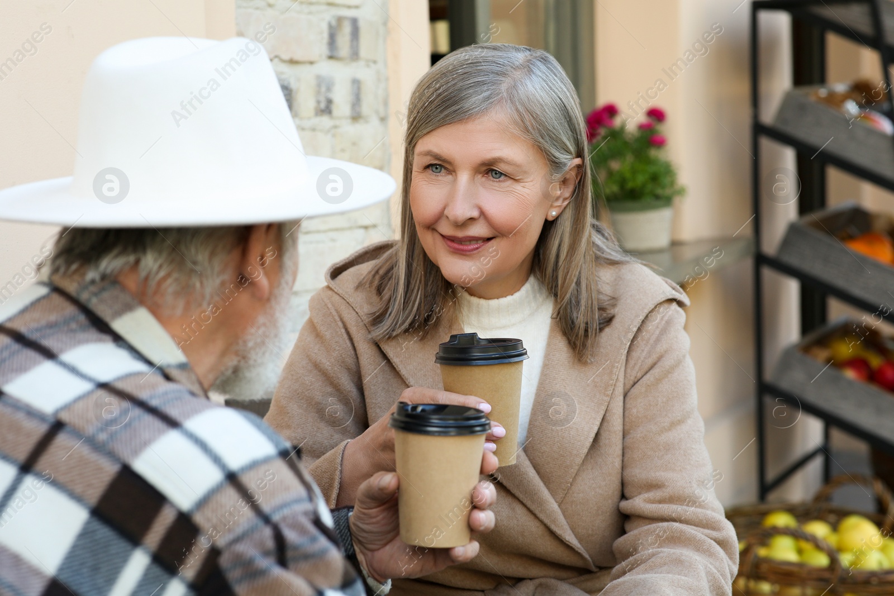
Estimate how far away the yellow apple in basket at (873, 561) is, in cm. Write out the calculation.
Endpoints: (851, 564), (890, 564)
Physical size ≈ 14.0 cm
Apparent size = 890 - 851 = 39 px
Focal length ≈ 880 px
Depth = focal length · physical size / apparent size = 880 · 14.0 / 39 = 315.9 cm
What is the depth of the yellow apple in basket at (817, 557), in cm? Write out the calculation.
Endpoints: (800, 555), (830, 561)
Physical size ≈ 10.8 cm
Apparent size = √((830 - 800)² + (561 - 555)²) = 31 px
Depth = focal length · physical size / apparent size = 880 · 10.8 / 31 = 306.6 cm
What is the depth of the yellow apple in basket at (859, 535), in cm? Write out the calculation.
Endpoints: (837, 532), (880, 532)
Physical size ≈ 16.4 cm
Apparent size = 880 - 837 = 43 px
Depth = focal length · physical size / apparent size = 880 · 16.4 / 43 = 335.6 cm
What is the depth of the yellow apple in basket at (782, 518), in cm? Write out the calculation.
Endpoints: (762, 520), (797, 521)
Physical size ≈ 14.0 cm
Apparent size = √((797 - 762)² + (521 - 520)²) = 35 px
Depth = focal length · physical size / apparent size = 880 · 14.0 / 35 = 352.0 cm
